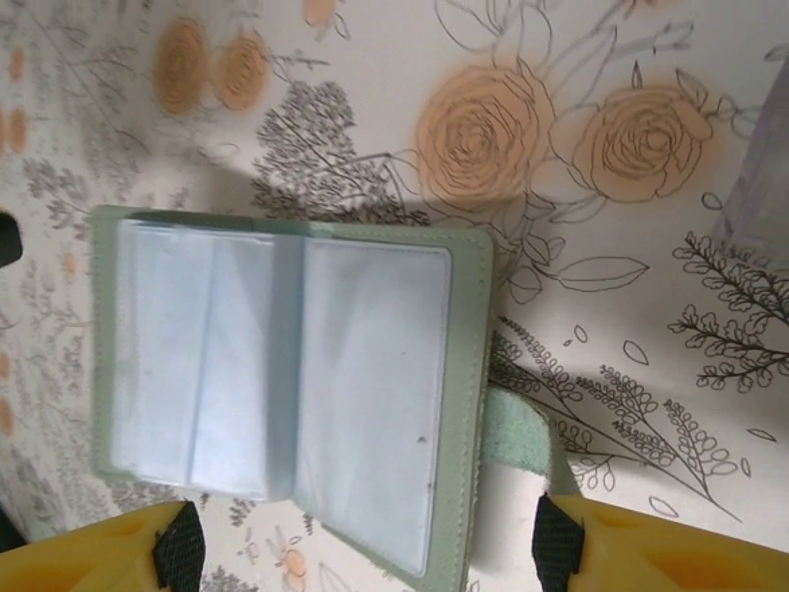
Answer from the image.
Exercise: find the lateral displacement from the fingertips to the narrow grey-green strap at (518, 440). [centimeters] 4.1 centimeters right
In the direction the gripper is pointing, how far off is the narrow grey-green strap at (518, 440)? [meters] 0.045 meters
